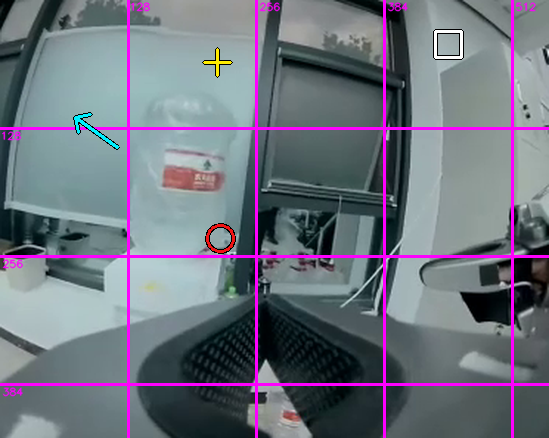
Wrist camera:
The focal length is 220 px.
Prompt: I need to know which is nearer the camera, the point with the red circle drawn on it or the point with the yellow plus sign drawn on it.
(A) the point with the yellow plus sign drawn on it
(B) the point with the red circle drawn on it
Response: B

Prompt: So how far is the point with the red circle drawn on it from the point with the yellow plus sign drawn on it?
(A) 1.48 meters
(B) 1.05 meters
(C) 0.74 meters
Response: B

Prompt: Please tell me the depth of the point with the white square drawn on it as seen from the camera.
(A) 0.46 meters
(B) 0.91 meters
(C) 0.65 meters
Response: B

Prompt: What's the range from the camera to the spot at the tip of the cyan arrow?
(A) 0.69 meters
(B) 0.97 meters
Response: B

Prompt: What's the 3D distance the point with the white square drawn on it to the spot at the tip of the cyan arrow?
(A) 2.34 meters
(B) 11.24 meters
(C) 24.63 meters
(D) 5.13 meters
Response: A

